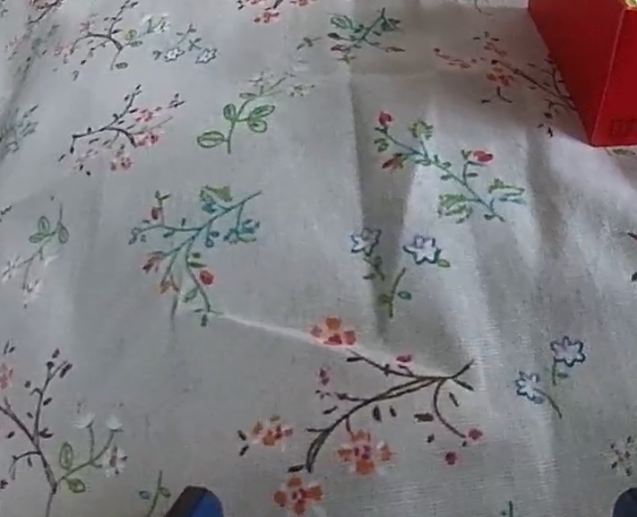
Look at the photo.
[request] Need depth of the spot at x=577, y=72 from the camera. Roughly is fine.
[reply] 17 cm
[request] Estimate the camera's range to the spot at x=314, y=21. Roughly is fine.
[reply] 22 cm
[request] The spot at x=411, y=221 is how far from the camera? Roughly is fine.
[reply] 15 cm
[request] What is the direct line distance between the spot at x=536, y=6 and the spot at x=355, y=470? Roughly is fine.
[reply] 19 cm
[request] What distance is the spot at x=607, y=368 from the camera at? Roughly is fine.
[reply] 12 cm
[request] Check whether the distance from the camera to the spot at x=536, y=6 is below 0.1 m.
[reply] no
